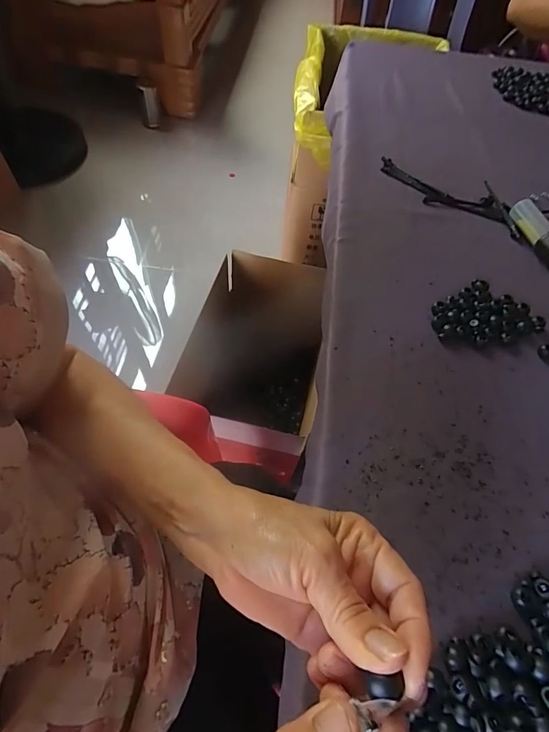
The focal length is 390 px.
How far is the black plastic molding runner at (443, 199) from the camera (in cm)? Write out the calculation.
Opposite edges: (380, 170), (515, 224)
True span ≈ 20.6 cm
Span in the image = sqrt((515 - 380)^2 + (224 - 170)^2) = 145 px
Depth = focal length * true span / span in the image = 390 * 20.6 / 145 = 55.4 cm
